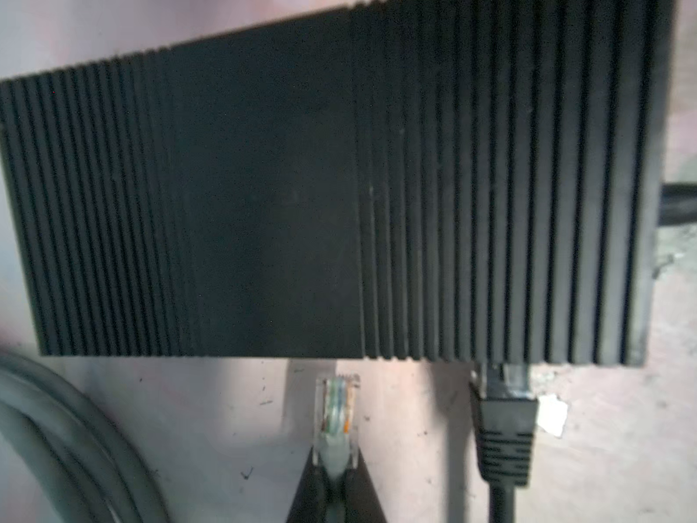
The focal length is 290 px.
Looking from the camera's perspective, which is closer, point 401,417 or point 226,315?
point 226,315

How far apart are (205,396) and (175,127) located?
0.082 metres

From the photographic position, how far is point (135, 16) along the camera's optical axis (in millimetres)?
93

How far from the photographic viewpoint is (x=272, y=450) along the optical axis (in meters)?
0.099

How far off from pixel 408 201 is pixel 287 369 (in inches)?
2.57

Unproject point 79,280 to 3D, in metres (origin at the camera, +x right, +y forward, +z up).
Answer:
(-0.068, 0.070, -0.004)

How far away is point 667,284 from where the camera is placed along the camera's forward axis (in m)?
0.081

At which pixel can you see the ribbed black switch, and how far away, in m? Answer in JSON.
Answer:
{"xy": [287, 203], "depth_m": 0.066}

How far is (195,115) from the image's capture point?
65 millimetres

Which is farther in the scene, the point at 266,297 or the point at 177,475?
the point at 177,475

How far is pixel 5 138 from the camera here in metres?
0.067

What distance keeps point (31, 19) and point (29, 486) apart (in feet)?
0.564

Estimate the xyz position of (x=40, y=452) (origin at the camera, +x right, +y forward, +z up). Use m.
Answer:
(-0.114, 0.098, -0.065)

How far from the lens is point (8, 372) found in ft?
0.343

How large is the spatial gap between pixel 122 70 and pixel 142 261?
0.129 feet

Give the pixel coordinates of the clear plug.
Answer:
(335, 408)

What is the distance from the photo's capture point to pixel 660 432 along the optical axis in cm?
8.3

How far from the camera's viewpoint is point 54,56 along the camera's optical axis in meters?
0.098

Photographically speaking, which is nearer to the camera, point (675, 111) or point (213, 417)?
point (675, 111)
